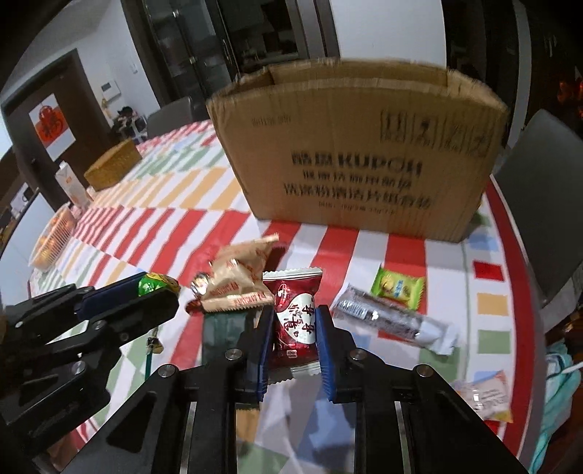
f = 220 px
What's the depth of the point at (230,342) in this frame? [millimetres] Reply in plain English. Depth: 167 millimeters.
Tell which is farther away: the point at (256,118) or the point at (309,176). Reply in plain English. The more distant is the point at (309,176).
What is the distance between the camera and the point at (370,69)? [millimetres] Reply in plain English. Maybe 185 millimeters.
